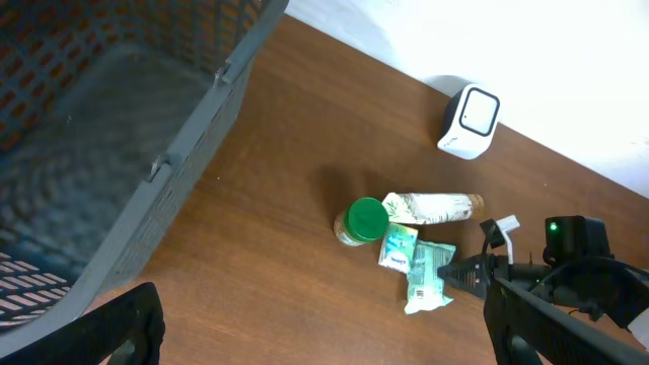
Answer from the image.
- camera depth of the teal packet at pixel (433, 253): 56.1 centimetres.
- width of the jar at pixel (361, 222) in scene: 6.1 centimetres.
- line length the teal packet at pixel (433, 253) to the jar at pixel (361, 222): 15.5 centimetres.
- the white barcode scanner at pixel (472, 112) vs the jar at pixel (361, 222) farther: The white barcode scanner.
